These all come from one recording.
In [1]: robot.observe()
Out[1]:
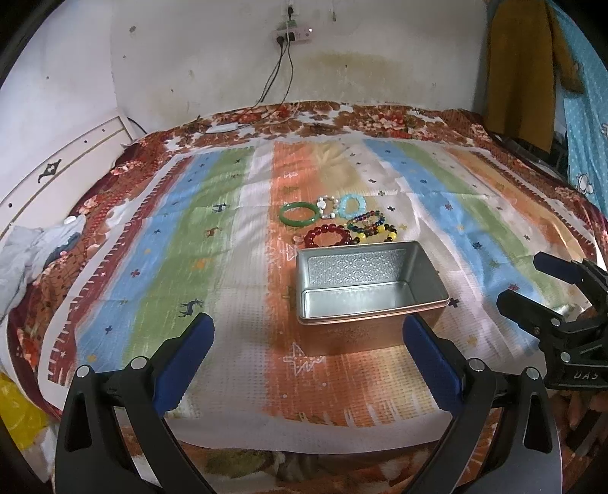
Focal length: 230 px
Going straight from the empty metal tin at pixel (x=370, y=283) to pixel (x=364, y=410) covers 0.16 m.
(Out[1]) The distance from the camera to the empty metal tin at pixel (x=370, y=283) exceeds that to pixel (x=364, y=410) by 0.12 m.
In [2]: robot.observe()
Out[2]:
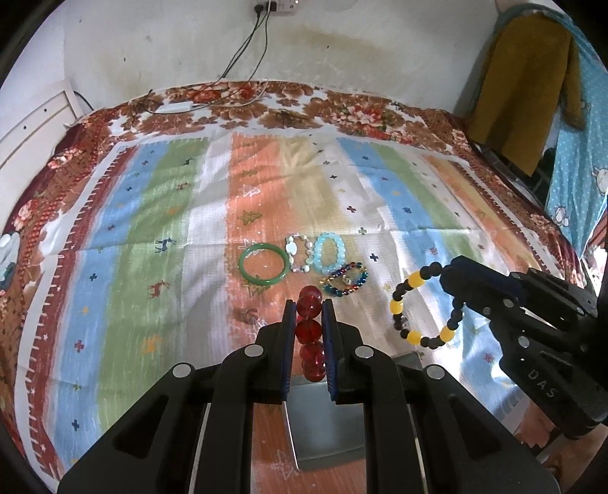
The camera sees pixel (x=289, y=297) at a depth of 0.30 m.
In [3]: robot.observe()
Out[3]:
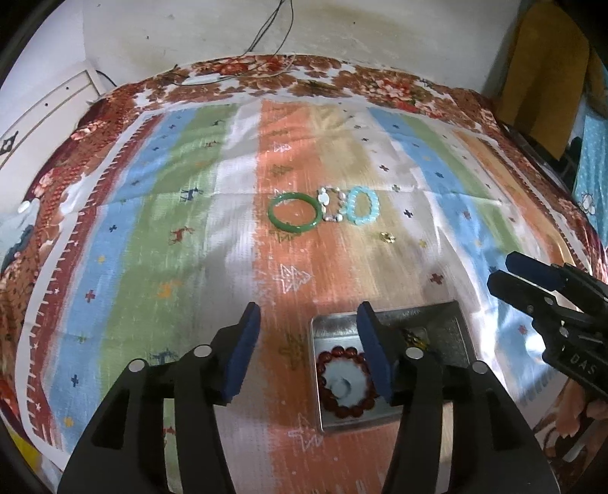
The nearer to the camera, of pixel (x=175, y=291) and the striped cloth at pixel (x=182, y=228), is pixel (x=175, y=291).
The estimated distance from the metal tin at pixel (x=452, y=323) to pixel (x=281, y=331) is 0.17 m.
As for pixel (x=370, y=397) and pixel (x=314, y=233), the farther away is pixel (x=314, y=233).
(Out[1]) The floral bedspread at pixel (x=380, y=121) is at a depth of 0.89 m.
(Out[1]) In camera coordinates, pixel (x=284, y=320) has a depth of 0.26 m.
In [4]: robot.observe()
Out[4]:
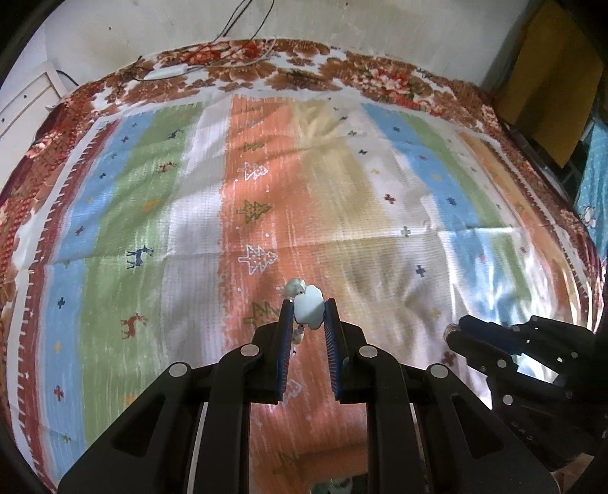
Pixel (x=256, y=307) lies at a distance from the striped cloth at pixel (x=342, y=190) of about 0.20 m.
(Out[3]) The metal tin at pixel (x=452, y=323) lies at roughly 0.18 m from the camera.
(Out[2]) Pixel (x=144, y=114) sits 0.59 m from the camera.
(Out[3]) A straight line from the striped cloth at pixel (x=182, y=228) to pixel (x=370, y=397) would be 0.30 m long.
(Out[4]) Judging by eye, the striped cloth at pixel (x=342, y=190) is 0.32 m from the camera.
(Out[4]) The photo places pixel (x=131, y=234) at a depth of 0.23 m.
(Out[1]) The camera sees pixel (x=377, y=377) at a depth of 0.20 m.
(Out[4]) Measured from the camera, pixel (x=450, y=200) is 0.35 m away.
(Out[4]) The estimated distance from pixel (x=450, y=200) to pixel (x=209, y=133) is 0.44 m.
